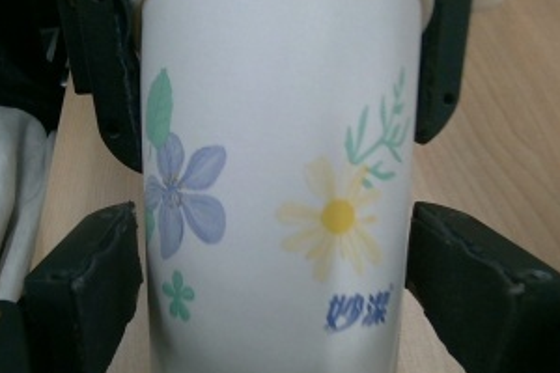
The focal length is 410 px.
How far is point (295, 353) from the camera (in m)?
0.066
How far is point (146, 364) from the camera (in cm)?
16.9
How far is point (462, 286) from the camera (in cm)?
7.4
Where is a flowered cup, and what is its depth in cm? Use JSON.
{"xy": [280, 62], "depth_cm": 6.0}
